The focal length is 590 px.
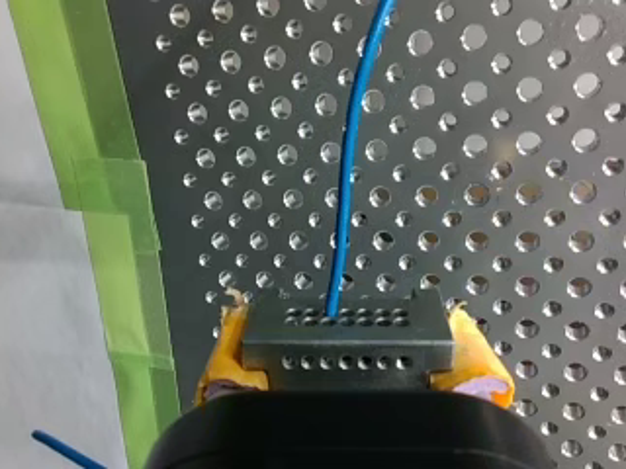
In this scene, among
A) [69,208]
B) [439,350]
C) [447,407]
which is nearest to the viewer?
[447,407]

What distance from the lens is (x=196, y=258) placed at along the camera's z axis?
0.292 meters

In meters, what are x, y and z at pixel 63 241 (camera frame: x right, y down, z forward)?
(-0.131, 0.004, 0.316)

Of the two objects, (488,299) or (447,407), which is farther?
(488,299)

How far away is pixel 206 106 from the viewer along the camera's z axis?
0.865 ft

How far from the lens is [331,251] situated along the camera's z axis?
0.879 ft

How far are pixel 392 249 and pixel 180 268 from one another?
10.9 centimetres

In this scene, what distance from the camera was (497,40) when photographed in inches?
8.60

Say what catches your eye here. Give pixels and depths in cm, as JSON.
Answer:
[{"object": "connector", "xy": [347, 339], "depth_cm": 11.3}]

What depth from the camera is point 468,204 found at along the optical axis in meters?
0.242

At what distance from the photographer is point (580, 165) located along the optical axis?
223mm

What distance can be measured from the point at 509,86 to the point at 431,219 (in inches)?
2.41

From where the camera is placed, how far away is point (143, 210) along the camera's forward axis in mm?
292

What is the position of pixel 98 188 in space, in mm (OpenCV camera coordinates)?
(-105, -23, 296)

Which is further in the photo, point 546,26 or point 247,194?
point 247,194

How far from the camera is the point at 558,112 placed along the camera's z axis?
0.222 meters

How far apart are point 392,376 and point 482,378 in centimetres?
1.7

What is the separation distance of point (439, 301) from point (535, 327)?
0.151 meters
